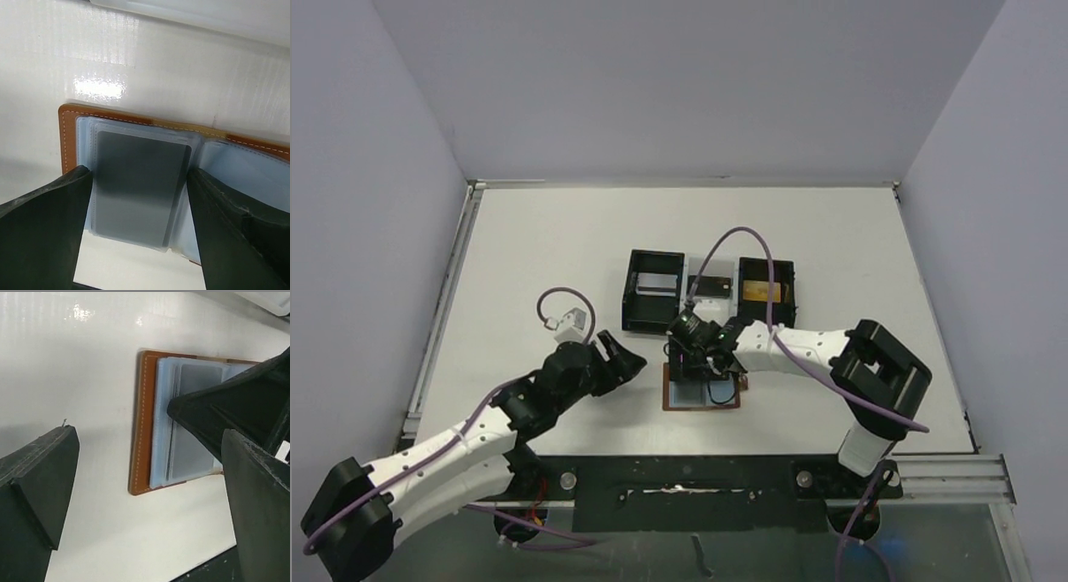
Query: How much further along its pointing direction must the tool tip go to reach the level of the holder at (143, 428) (inches)? Reply in plain English.
Result: The fingertips would draw even with the holder at (143, 428) after a forward move of 2.2 in.
Query: Quick one: lateral offset from the jaws to the holder at (143, 428) (inches)? Reply in plain English.
Result: Measured sideways from the fingers, the position of the holder at (143, 428) is 0.3 in to the left.
